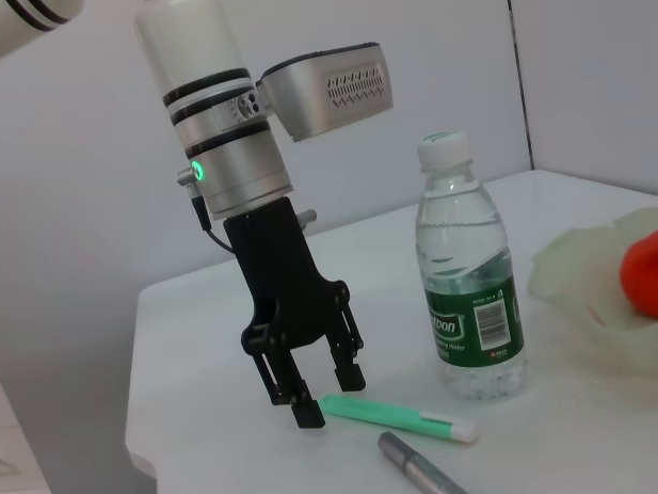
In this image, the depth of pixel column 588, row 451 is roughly 365 millimeters.
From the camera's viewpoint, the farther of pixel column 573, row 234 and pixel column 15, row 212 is pixel column 15, row 212.
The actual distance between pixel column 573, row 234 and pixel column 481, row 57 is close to 475 millimeters.
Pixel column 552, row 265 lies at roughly 489 millimeters from the camera.
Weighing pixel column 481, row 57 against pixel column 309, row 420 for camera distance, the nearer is pixel column 309, row 420.
